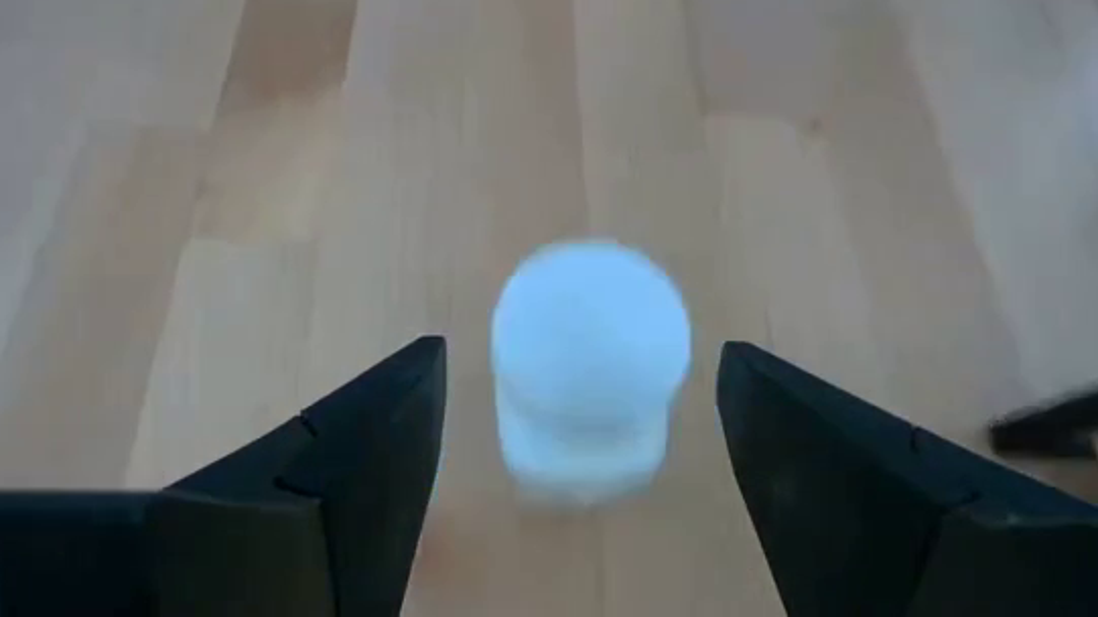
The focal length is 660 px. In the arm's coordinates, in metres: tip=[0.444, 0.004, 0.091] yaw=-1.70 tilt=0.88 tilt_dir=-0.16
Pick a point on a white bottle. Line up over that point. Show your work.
White bottle: pixel (589, 366)
Going straight down, the gripper lands at: (579, 393)
Gap right in the image ~ 0.002 m
Gap up in the image ~ 0.005 m
Image right, in the arm's axes = (cos(yaw), sin(yaw)) = (cos(-1.70), sin(-1.70)) = (-0.129, -0.992)
Image up, in the arm's axes = (-sin(yaw), cos(yaw)) = (0.992, -0.129)
Move = gap right * image right + gap up * image up = 0.002 * (-0.129, -0.992) + 0.005 * (0.992, -0.129) = (0.005, -0.003) m
Target = tip + move = (0.444, 0.004) + (0.005, -0.003) = (0.449, 0.001) m
Length of the move = sqrt(0.005**2 + (-0.003)**2) = 0.006 m
Lined up before the move (within 0.02 m)? 0.006 < 0.02, so yes
